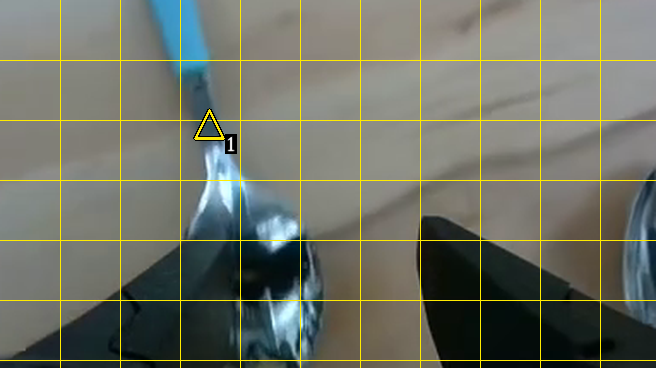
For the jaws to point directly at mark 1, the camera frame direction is up.
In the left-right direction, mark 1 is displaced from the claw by 0.026 m left.
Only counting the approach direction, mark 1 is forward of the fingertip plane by 0.026 m.
